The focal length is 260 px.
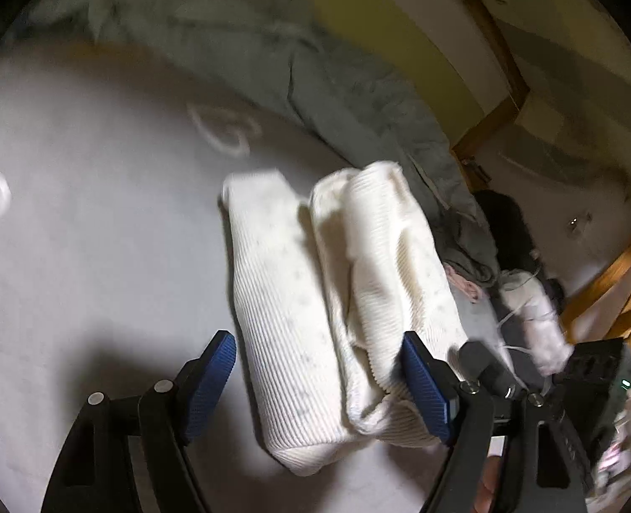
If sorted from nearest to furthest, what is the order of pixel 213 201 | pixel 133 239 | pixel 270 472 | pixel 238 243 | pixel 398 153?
pixel 270 472 → pixel 133 239 → pixel 238 243 → pixel 213 201 → pixel 398 153

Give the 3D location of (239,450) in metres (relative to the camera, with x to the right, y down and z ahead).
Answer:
(-0.040, 0.102, 0.104)

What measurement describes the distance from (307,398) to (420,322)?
0.067 meters

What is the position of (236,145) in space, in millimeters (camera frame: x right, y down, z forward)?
(-101, -144, 302)

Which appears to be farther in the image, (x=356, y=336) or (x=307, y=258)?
(x=307, y=258)

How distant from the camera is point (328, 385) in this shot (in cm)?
11.2

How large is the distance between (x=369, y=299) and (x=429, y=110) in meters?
0.925

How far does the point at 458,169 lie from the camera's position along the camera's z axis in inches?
27.91

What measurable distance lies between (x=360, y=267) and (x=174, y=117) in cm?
29.3

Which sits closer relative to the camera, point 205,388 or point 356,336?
point 205,388

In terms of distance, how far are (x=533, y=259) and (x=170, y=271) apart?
3.198ft

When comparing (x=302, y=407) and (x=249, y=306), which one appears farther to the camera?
(x=249, y=306)

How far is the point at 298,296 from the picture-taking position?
5.45 inches

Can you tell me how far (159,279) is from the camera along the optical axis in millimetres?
128

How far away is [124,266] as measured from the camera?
0.381ft

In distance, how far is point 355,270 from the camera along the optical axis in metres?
0.126

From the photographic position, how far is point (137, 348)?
0.325 ft

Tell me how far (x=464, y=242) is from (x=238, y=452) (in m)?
0.530

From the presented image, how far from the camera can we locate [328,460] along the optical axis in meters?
0.109

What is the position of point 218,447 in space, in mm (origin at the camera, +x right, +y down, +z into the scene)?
(-49, 96, 98)

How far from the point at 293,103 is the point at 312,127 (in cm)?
6.2

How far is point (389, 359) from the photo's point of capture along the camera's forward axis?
4.03 inches

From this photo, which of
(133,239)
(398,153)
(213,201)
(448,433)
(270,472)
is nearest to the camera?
(448,433)
